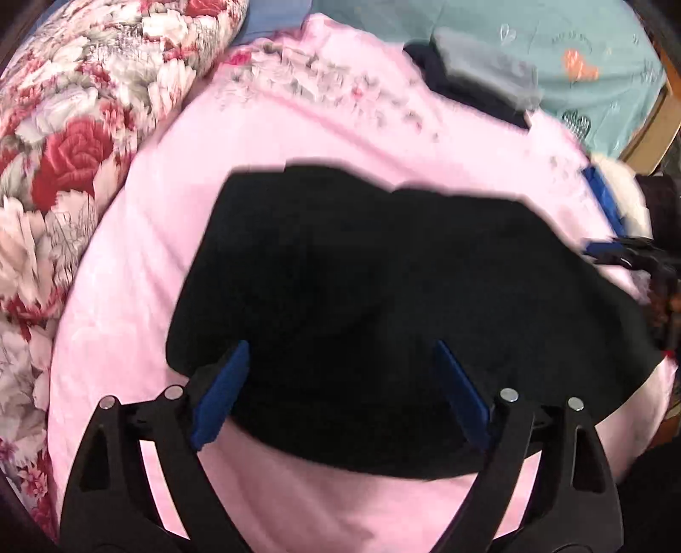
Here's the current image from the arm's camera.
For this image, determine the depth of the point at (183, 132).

The camera sees the point at (183, 132) at a depth of 19.6 cm.

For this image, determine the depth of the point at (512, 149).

The camera sees the point at (512, 149) at a depth of 31.5 cm.

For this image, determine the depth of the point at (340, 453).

The camera sees the point at (340, 453) at a depth of 9.9 cm.

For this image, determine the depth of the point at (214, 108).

The camera sees the point at (214, 108) at a depth of 21.7 cm.

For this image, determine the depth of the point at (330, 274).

The camera sees the point at (330, 274) at a depth of 13.1 cm.

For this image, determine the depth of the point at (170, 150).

The camera sees the point at (170, 150) at a depth of 18.3 cm.

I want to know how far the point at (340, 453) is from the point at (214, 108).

The Euclidean distance from the point at (340, 453) to the point at (214, 108) measures 31.3 cm.

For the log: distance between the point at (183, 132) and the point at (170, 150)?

The 3D distance between the point at (183, 132) and the point at (170, 150) comes to 2.9 cm.

